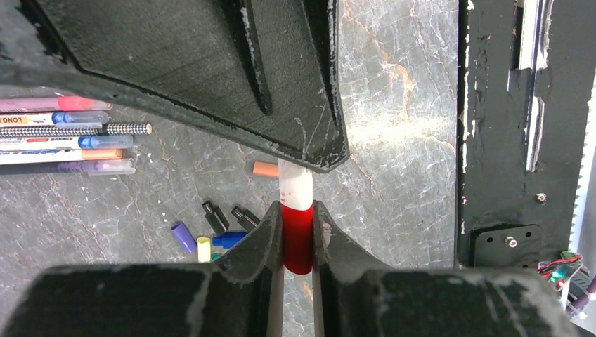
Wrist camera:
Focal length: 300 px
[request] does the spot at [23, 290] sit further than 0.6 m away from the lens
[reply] no
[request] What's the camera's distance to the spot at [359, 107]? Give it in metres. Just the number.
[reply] 0.273
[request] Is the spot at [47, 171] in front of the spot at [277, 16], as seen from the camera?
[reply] no
